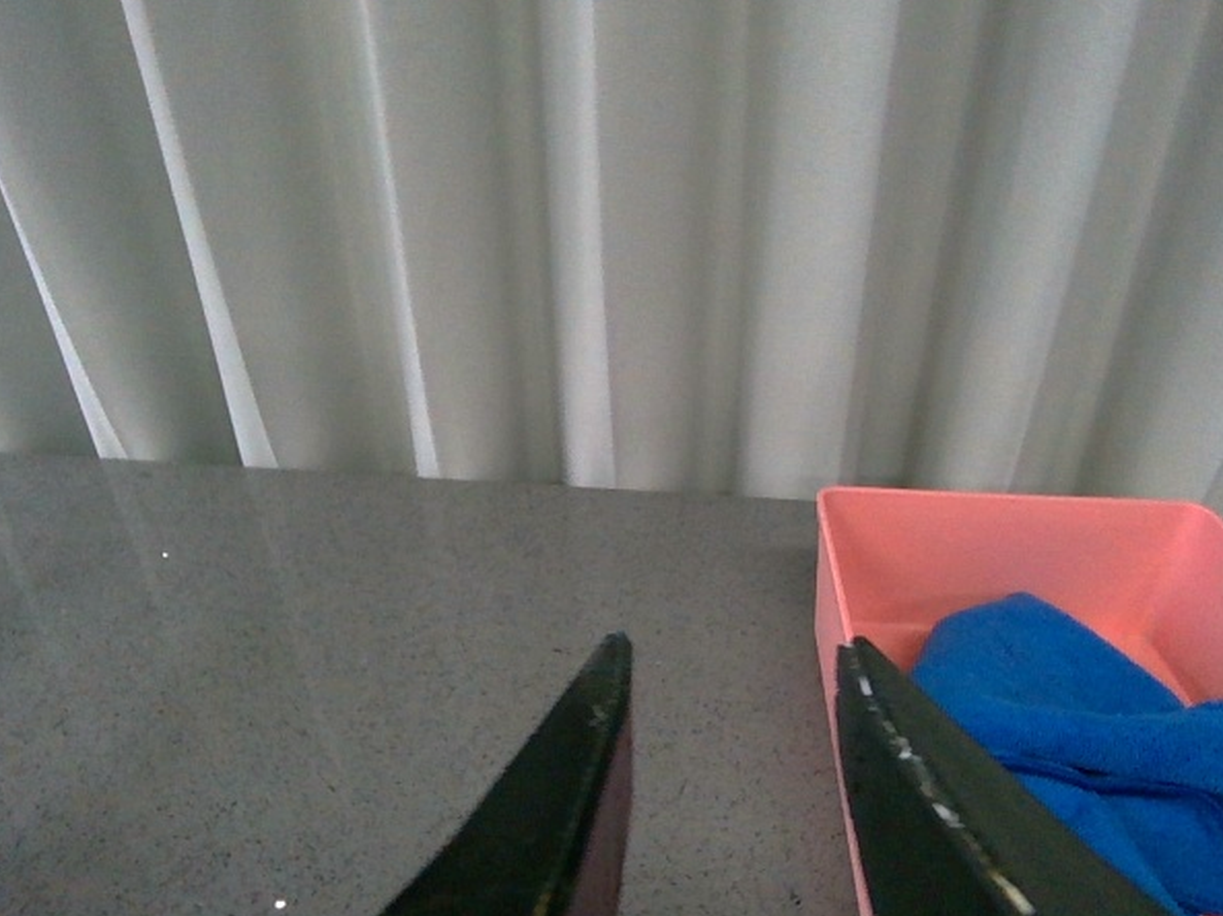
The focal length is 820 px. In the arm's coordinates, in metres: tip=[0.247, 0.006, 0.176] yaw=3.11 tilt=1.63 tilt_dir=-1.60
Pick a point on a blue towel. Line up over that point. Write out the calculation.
Blue towel: at (1104, 735)
Spot straight below the gripper: below the picture
Offset right in the picture ~ 0.201 m
Offset up in the picture ~ 0.207 m
Picture right, in the arm's axes = (cos(yaw), sin(yaw)) = (cos(3.11), sin(3.11)) = (-1.000, 0.032)
Picture up, in the arm's axes = (-sin(yaw), cos(yaw)) = (-0.032, -1.000)
Move = offset right * picture right + offset up * picture up = 0.201 * (-1.000, 0.032) + 0.207 * (-0.032, -1.000) = (-0.208, -0.201) m
Target = tip + move = (0.247, 0.006) + (-0.208, -0.201) = (0.039, -0.195) m
Distance to move = sqrt((-0.208)**2 + (-0.201)**2) = 0.289 m
Already lined up (within 0.02 m)? 0.289 >= 0.02, so no
